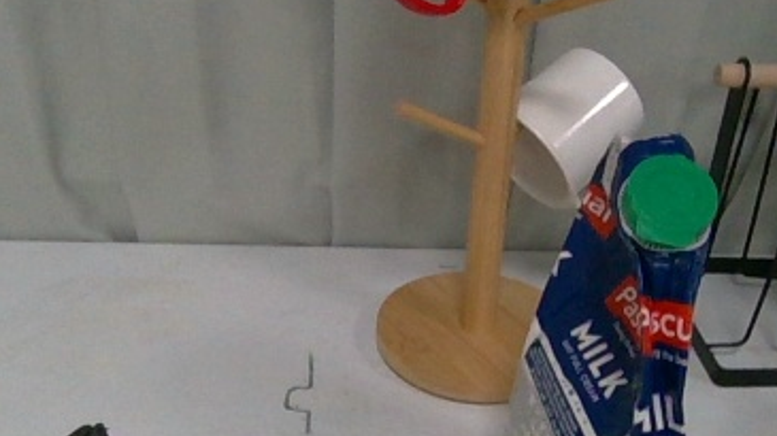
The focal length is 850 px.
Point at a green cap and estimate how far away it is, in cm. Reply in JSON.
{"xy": [669, 205], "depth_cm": 28.1}
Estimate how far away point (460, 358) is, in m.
0.511
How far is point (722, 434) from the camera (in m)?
0.477
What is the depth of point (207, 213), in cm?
62.2
